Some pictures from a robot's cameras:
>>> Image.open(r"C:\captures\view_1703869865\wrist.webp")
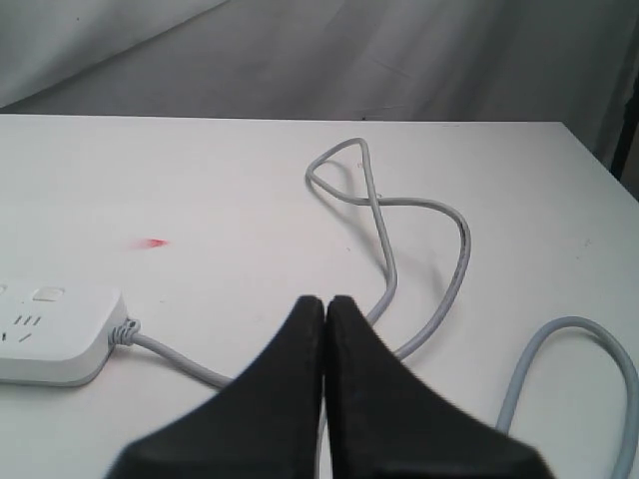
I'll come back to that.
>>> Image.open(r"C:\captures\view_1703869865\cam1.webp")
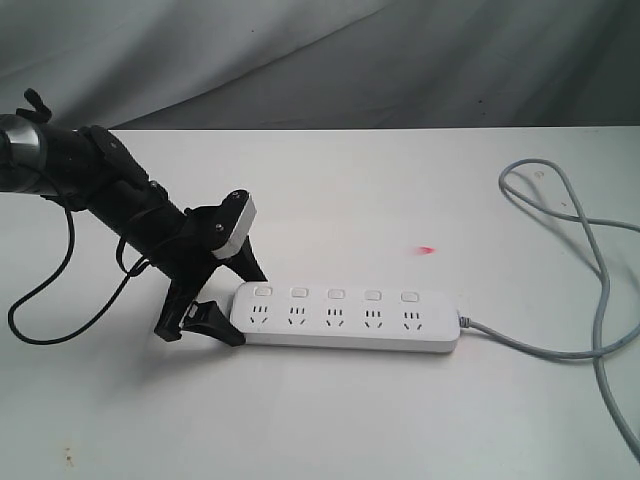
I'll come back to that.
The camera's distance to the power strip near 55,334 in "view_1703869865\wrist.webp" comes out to 31.3 centimetres.
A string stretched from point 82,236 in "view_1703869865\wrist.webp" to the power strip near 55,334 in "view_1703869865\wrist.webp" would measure 15.5 centimetres.
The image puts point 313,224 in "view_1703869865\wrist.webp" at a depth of 46.8 centimetres.
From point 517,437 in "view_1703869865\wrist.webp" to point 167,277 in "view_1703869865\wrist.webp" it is 27.7 centimetres.
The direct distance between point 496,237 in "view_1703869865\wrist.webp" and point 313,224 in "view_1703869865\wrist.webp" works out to 17.0 centimetres.
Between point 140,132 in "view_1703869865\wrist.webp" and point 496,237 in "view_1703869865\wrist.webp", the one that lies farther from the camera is point 140,132 in "view_1703869865\wrist.webp".
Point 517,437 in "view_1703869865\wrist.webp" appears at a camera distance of 29.3 centimetres.
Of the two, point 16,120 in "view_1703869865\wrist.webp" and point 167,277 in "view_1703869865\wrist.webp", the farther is point 16,120 in "view_1703869865\wrist.webp".
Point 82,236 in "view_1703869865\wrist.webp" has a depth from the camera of 44.9 centimetres.
